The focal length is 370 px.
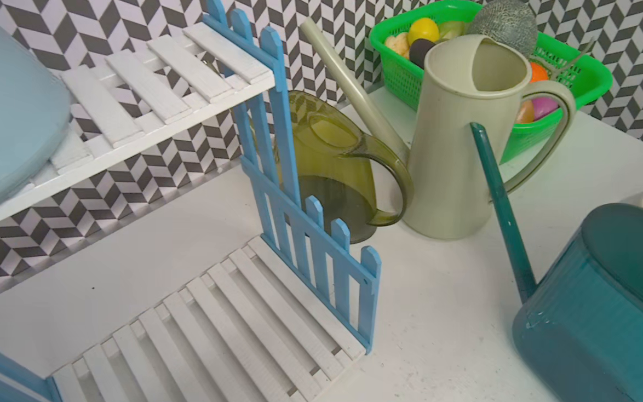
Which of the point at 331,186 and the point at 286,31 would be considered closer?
the point at 331,186

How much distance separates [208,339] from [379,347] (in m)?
0.20

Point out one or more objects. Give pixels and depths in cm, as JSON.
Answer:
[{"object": "olive-green container", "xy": [333, 168], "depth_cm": 49.1}, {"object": "cream container", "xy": [458, 139], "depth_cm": 43.0}]

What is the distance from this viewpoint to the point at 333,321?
1.410 feet

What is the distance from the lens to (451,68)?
1.351ft

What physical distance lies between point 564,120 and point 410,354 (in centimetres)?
31.0

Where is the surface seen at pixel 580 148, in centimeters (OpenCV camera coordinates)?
(43.2, -8.2, 62.8)

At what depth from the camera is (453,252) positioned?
0.50 m

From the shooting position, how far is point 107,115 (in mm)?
225

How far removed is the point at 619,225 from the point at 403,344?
234 millimetres

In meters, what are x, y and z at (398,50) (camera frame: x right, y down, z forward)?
(0.147, -0.264, 0.717)

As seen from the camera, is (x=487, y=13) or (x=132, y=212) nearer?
(x=132, y=212)

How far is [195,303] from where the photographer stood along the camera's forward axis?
0.46 meters

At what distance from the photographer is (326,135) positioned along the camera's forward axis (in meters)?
0.47

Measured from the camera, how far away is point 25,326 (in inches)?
17.34

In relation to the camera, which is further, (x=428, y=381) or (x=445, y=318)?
(x=445, y=318)

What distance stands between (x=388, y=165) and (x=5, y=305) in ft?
1.69

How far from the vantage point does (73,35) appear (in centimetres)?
43.3
